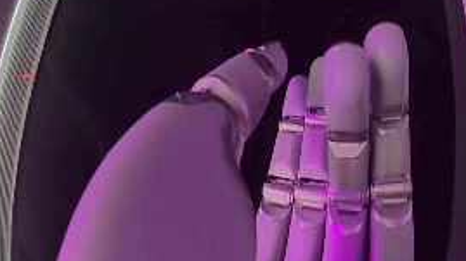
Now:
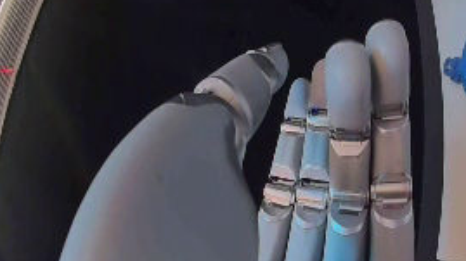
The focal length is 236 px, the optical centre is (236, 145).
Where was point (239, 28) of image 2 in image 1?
[258, 12]
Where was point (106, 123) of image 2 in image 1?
[127, 118]
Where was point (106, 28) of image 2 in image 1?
[122, 24]
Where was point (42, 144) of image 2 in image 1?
[63, 144]
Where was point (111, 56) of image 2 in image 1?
[129, 50]
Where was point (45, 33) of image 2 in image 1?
[61, 35]
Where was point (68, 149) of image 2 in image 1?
[89, 147]
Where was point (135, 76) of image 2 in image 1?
[155, 69]
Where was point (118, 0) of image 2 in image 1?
out of view
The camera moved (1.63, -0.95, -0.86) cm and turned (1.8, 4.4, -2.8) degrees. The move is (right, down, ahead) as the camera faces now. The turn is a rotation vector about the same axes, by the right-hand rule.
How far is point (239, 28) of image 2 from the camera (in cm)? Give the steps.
In image 1: (258, 12)
Lens distortion: too large to triangulate
Depth by eye ~ 60.7 cm
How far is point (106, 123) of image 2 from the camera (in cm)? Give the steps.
In image 1: (127, 118)
Lens distortion: too large to triangulate
Depth by eye ~ 67.9 cm
